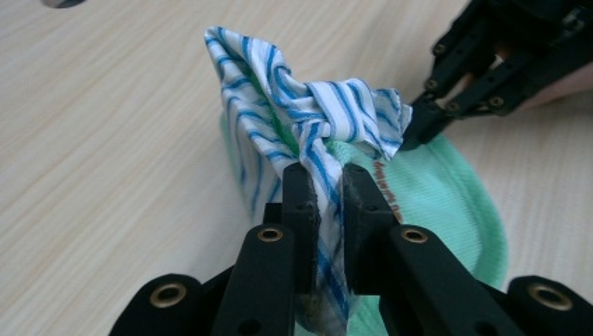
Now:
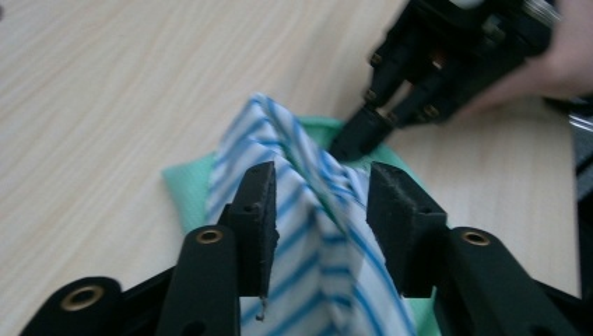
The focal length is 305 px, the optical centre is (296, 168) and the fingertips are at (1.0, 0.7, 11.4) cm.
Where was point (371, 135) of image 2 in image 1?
[430, 124]
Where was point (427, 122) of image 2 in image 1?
[489, 113]
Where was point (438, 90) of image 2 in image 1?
[504, 81]
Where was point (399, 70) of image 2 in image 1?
[463, 61]
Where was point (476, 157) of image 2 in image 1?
[533, 150]
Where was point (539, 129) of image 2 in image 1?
out of view
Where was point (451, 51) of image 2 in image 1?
[522, 43]
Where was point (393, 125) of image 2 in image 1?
[454, 115]
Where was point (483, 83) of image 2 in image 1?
[556, 75]
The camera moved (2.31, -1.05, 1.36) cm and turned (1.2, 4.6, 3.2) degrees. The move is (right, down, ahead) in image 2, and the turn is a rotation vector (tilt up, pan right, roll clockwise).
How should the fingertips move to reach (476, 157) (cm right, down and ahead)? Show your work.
In image 1: (533, 150)
Lens distortion: small
Corrected for the turn = (533, 150) rotated by (-1.2, -4.6, -3.2) degrees = (495, 145)
Parallax in x = 495 - 476 = 19 px
Pixels from centre = 495 - 296 = 199 px
Depth = (focal length * move right - pixels from centre * move ahead) / parallax = (305 * 2.31 - 199 * 1.36) / 19 = (704.55 - 270.64) / 19 = 433.91 / 19 = 22.8 cm
Right of the camera = (x - centre x) * depth / focal length = (476 - 296) * 22.8 / 305 = 13.5 cm
Down from the camera = (y - centre y) * depth / focal length = (157 - 168) * 22.8 / 305 = -0.8 cm
From the fingertips = (right, down, depth) - fingertips = (13.5, -0.8, 22.8) - (1.0, 0.7, 11.4) = (12.5, -1.5, 11.4) cm
Would the fingertips close on that exact spot? no
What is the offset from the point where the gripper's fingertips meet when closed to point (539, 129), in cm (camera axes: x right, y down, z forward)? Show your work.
In image 1: out of view, so can't triangulate
Depth by eye: about 24.7 cm
Right of the camera: about 19.9 cm
Down from the camera: about -3.2 cm
From the fingertips = (right, down, depth) - fingertips = (19.9, -3.2, 24.7) - (1.0, 0.7, 11.4) = (18.9, -3.9, 13.3) cm
Would the fingertips close on that exact spot? no
